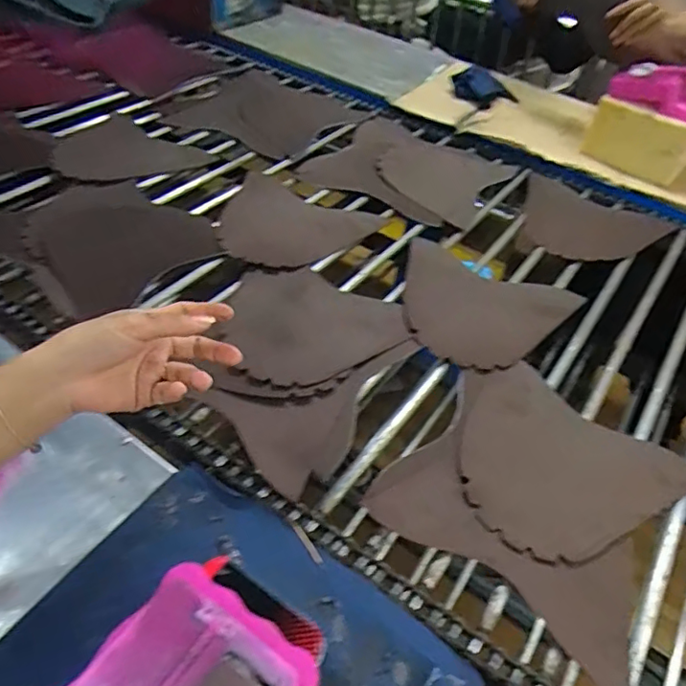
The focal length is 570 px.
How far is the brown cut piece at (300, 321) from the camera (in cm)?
71.6
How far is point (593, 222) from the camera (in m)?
0.945
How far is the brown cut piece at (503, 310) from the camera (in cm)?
75.2
